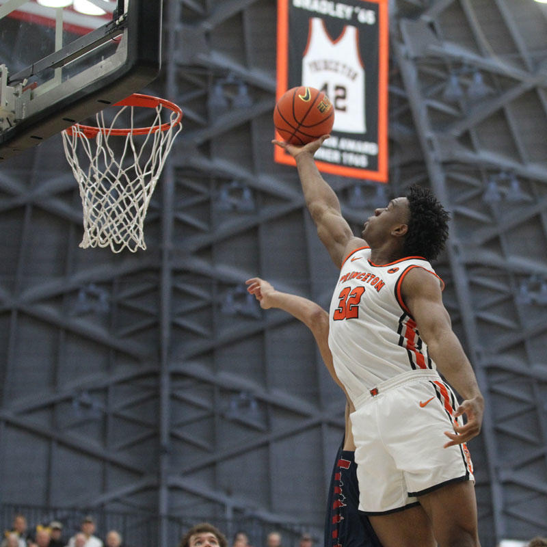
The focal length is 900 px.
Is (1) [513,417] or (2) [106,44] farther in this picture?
(1) [513,417]

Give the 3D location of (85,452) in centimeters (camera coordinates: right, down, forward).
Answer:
(-377, 358, 1803)

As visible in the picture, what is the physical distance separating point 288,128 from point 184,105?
1302 centimetres

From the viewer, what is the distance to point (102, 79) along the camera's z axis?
4617mm

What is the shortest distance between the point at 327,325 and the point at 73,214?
1406 cm

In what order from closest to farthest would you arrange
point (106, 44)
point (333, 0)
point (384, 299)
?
1. point (384, 299)
2. point (106, 44)
3. point (333, 0)

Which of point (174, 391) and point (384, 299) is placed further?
point (174, 391)

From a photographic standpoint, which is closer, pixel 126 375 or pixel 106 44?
pixel 106 44

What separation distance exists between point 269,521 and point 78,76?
1439 centimetres

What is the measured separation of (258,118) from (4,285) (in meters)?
6.04

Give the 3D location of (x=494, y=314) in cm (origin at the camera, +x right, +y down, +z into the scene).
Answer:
(464, 85, 1889)

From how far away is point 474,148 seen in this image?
18.3m

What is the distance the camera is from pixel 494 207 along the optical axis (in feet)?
60.5

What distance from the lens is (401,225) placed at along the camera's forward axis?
13.7ft

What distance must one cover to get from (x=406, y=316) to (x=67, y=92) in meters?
2.28

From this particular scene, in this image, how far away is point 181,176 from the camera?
18062 millimetres

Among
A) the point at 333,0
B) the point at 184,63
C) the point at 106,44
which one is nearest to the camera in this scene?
the point at 106,44

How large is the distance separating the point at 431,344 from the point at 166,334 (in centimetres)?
1479

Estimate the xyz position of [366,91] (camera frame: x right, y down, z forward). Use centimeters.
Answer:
(149, -293, 1445)

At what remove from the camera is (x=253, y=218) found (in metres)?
18.4

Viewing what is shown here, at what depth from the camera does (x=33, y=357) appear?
59.2ft

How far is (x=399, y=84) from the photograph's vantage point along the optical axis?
58.9 ft

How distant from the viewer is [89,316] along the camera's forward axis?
18.3m
